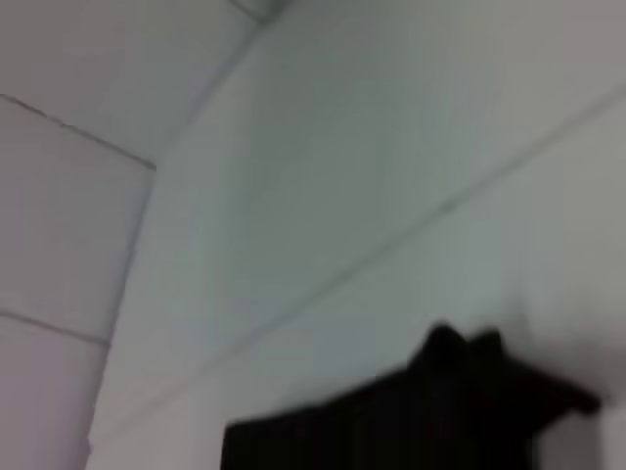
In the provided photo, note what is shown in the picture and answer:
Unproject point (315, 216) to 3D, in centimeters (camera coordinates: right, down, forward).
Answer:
(-0.4, -1.9, 57.5)

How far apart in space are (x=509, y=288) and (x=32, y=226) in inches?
36.07

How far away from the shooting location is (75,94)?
1.077m

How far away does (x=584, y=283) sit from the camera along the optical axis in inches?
11.63

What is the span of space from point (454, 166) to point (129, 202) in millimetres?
870

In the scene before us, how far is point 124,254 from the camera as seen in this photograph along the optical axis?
1.108 metres

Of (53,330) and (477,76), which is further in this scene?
(53,330)

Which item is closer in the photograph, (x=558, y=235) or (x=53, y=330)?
(x=558, y=235)

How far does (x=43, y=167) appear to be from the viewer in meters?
1.081

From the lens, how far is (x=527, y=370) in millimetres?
281

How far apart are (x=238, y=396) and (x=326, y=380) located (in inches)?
5.61

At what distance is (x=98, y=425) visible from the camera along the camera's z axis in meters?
0.891

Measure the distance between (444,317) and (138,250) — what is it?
0.864 meters

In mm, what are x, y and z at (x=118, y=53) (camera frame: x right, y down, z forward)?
(-338, -308, 1008)

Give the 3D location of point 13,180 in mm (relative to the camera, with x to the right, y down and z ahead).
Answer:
(-531, -96, 1039)

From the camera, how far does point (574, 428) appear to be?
26.9 centimetres

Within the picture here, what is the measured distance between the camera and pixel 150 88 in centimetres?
106.4

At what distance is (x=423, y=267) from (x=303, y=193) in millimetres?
241

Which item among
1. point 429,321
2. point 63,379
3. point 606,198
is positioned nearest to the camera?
point 606,198

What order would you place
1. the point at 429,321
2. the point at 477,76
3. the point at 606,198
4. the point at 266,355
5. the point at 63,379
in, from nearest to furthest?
the point at 606,198
the point at 429,321
the point at 477,76
the point at 266,355
the point at 63,379

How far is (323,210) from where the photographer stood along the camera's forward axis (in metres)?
0.567

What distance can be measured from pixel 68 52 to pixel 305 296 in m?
0.729

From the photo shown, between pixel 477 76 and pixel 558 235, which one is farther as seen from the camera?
pixel 477 76
